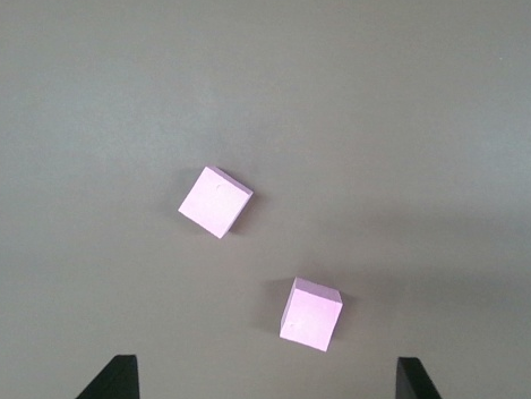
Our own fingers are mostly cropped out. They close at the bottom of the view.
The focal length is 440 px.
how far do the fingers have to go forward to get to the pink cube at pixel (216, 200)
36 cm from the fingertips.

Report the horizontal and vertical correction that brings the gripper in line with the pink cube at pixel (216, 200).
Roughly 8 cm to the left and 5 cm up.

